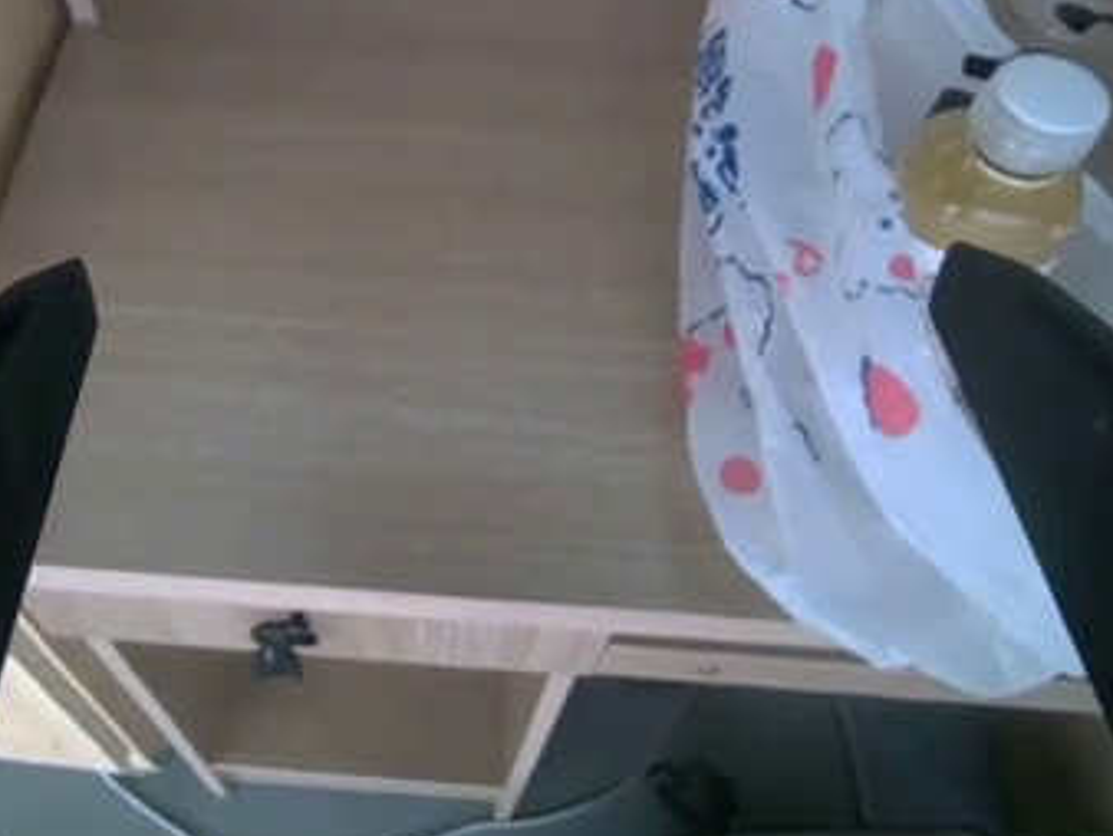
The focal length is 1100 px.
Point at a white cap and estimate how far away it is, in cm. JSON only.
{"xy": [1042, 106], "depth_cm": 34.1}
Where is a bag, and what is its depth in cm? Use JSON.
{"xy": [844, 465], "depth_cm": 39.8}
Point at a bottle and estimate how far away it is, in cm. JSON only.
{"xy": [989, 179], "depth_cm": 35.9}
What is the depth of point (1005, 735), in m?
1.016
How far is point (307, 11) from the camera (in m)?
0.611
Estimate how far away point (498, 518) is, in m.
0.440
